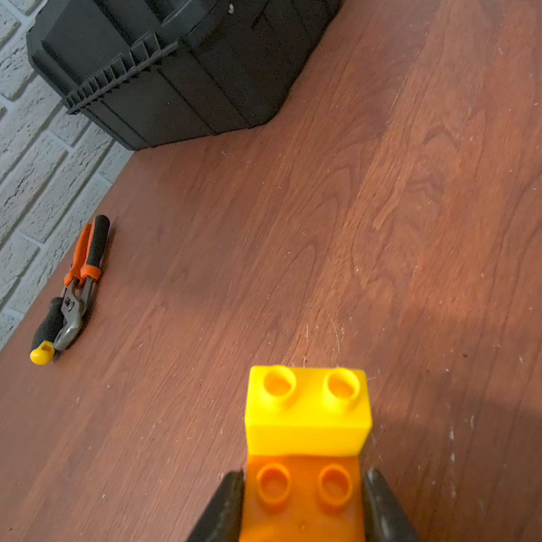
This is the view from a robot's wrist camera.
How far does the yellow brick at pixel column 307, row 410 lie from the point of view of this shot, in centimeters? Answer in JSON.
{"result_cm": 8.6}
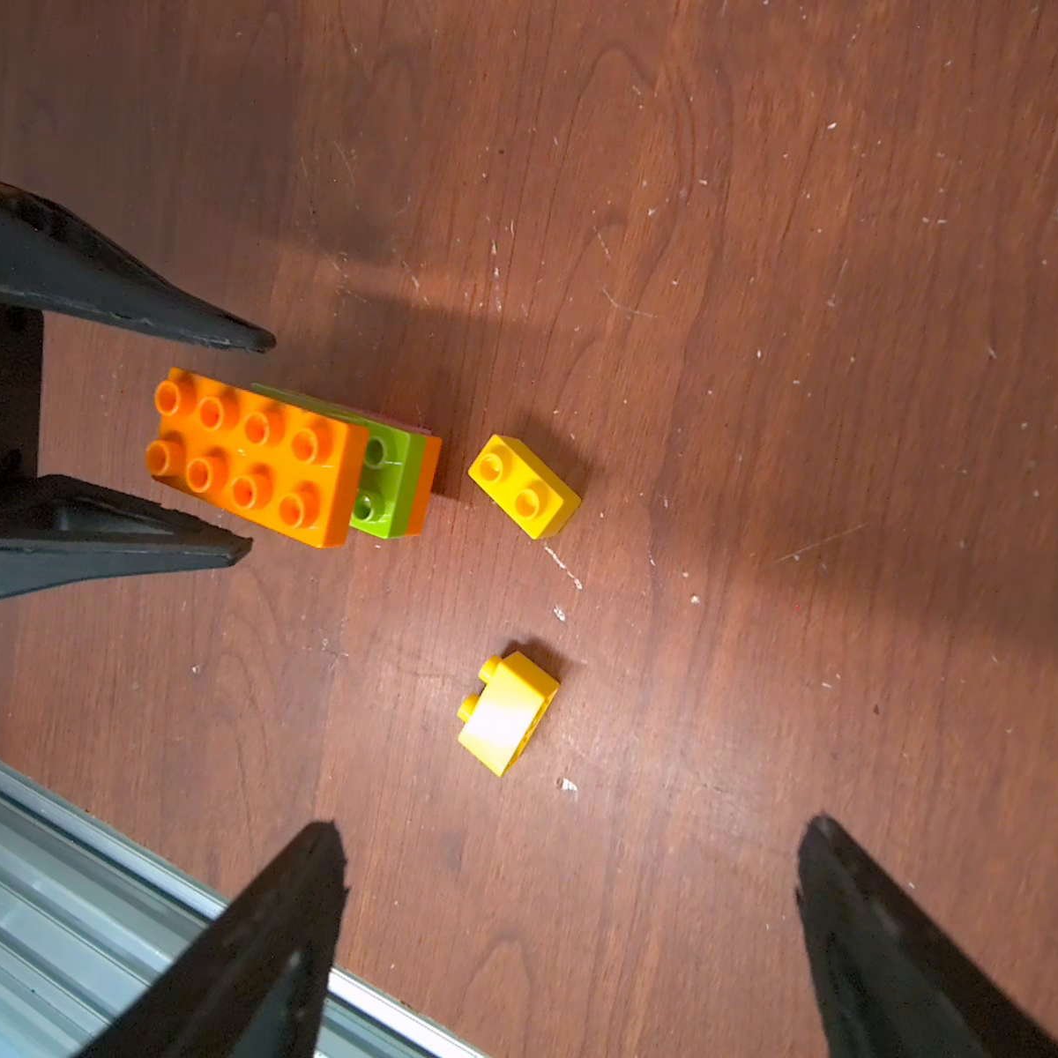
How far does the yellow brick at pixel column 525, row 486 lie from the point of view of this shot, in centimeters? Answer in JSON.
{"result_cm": 18.3}
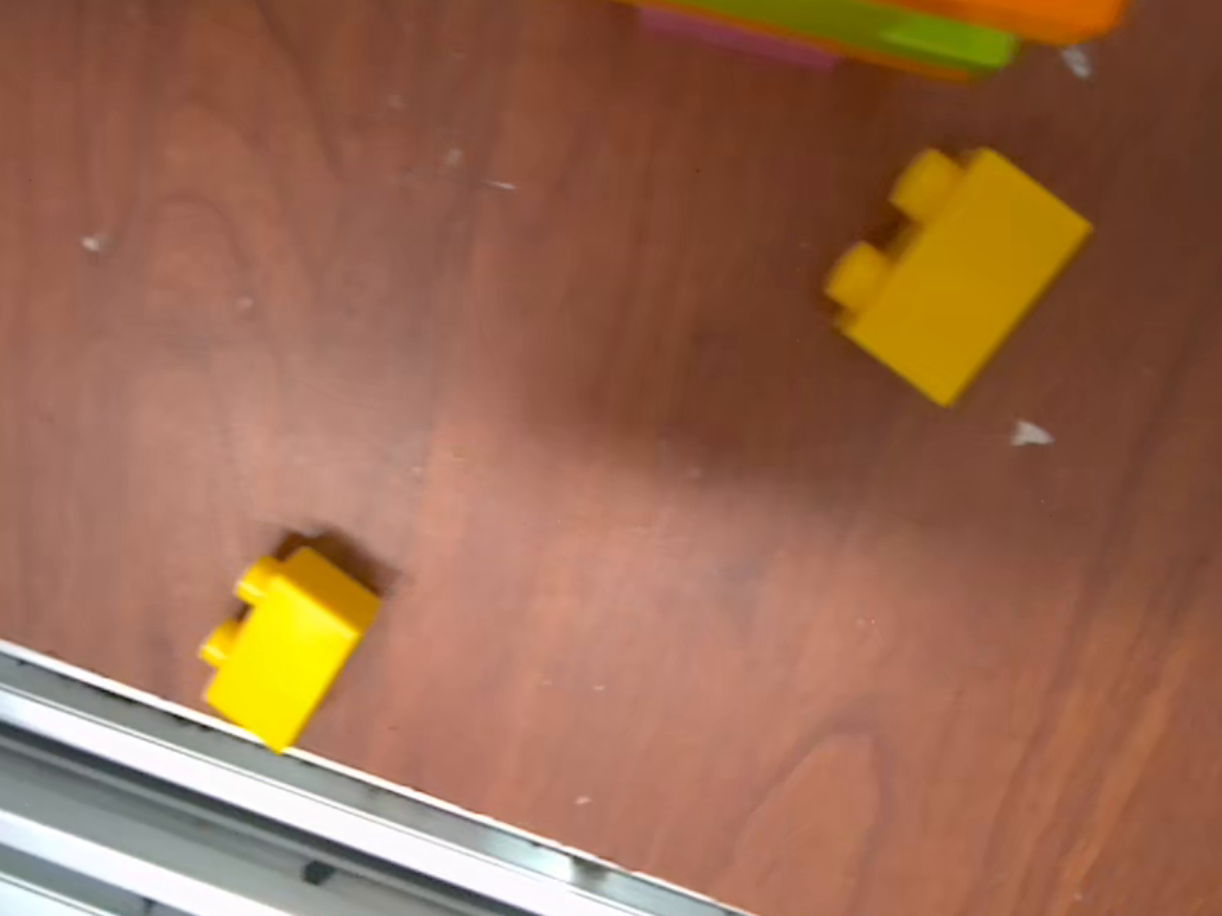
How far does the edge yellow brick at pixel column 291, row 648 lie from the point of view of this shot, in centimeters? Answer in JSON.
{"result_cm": 17.9}
